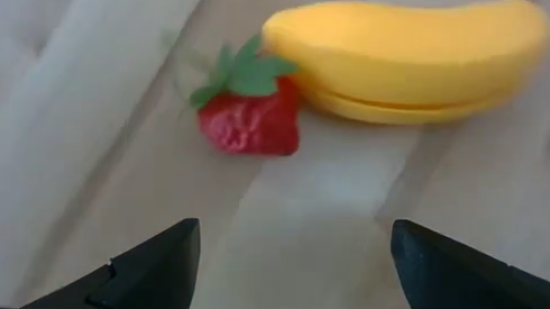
1. From the camera's angle, does the red strawberry @ (x=245, y=103) head right if it's pushed at the banana?
yes
2. Scanning this image left to right, as in English, would you reach the banana after or before the centre?
after
